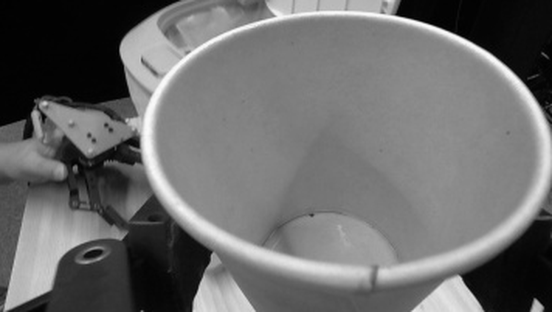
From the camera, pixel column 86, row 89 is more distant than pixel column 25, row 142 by 113.1 cm.
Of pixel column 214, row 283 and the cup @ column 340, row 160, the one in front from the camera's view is the cup @ column 340, row 160.
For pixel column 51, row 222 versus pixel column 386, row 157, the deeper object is pixel column 51, row 222.
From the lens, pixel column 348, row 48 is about 9.3 cm away.
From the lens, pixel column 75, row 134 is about 37.8 cm away.
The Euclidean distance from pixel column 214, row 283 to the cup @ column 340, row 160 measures 30.0 cm.
